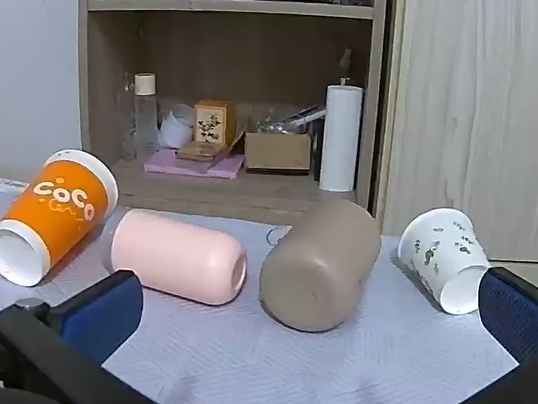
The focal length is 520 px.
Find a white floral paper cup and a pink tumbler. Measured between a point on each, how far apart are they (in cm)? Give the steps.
White floral paper cup: pixel (442, 247), depth ≈ 41.8 cm
Pink tumbler: pixel (173, 257), depth ≈ 38.4 cm
Difference in the image plane ≈ 21.3 cm
Depth difference = 41.8 - 38.4 = 3.4 cm
Straight-line distance = √(difference in the image plane² + depth difference²) = √(21.3² + 3.4²) = 21.6 cm
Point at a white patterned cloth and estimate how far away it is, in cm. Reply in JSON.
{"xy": [403, 358], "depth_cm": 34.7}
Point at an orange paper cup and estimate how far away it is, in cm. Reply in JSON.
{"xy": [71, 194], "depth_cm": 43.2}
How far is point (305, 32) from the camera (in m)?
1.005
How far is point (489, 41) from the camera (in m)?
0.671
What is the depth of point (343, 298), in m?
0.353
